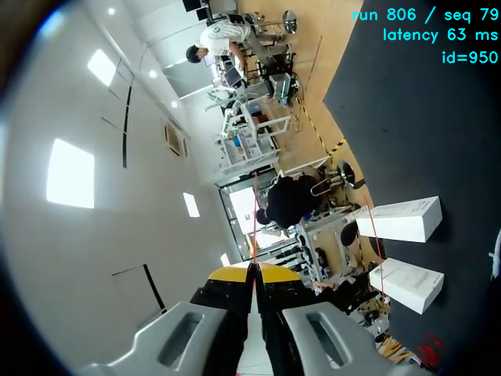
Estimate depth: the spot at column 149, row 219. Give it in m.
Roughly 1.94 m.
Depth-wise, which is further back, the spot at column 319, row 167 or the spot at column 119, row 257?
The spot at column 319, row 167 is farther.
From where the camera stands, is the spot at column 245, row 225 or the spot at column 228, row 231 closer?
Closer: the spot at column 245, row 225
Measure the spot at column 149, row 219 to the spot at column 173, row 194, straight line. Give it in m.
Best guess: 1.08 m.
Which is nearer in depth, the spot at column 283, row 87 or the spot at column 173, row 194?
It's the spot at column 283, row 87.
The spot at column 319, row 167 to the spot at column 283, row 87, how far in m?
Best guess: 1.34 m.
